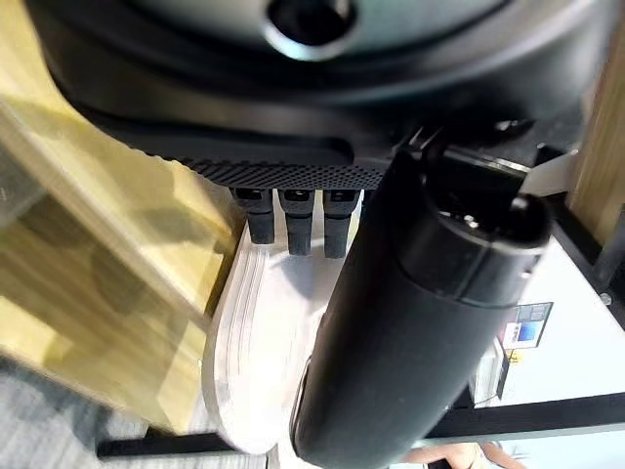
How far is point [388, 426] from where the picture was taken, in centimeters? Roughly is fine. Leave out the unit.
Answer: 8
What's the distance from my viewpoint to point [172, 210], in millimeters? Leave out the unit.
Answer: 151
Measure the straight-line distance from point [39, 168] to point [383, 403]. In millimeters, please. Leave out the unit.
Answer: 141
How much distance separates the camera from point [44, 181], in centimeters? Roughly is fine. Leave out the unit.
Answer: 11
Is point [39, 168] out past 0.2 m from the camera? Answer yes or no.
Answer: No.
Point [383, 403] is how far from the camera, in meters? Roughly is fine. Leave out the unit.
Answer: 0.08
